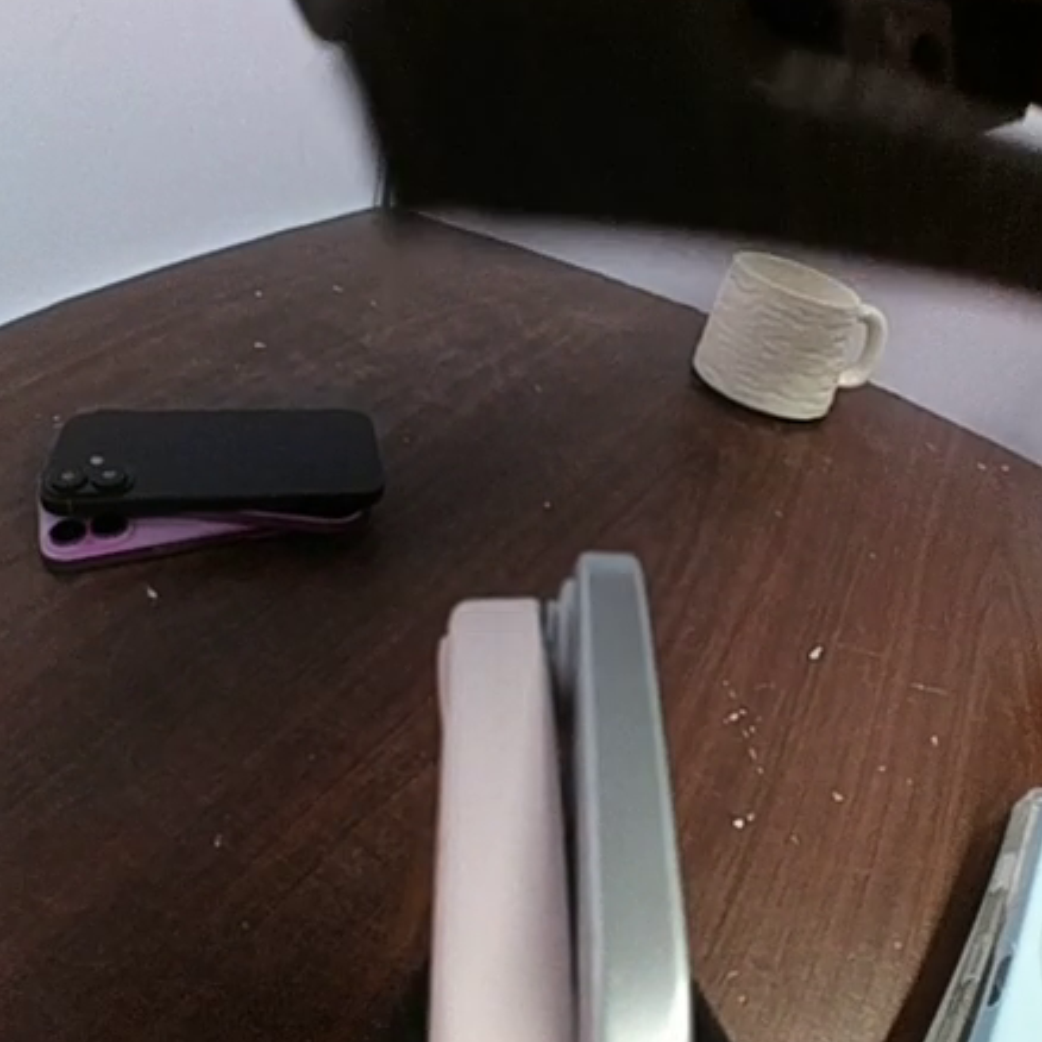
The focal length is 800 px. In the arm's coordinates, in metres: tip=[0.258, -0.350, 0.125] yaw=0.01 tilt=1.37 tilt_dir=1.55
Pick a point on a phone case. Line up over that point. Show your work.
Phone case: at (293, 462)
Going straight down, the gripper lands at: (552, 975)
Error right in the picture ~ -0.099 m
Error up in the picture ~ 0.241 m
Picture right, in the arm's axes = (cos(yaw), sin(yaw)) = (cos(0.01), sin(0.01)) = (1.000, 0.010)
Picture up, in the arm's axes = (-sin(yaw), cos(yaw)) = (-0.010, 1.000)
Move = error right * picture right + error up * picture up = -0.099 * (1.000, 0.010) + 0.241 * (-0.010, 1.000) = (-0.101, 0.240) m
Target = tip + move = (0.258, -0.350) + (-0.101, 0.240) = (0.157, -0.110) m
Length of the move = sqrt((-0.101)**2 + 0.240**2) = 0.260 m
Already lined up (within 0.02 m)? 0.260 >= 0.02, so no
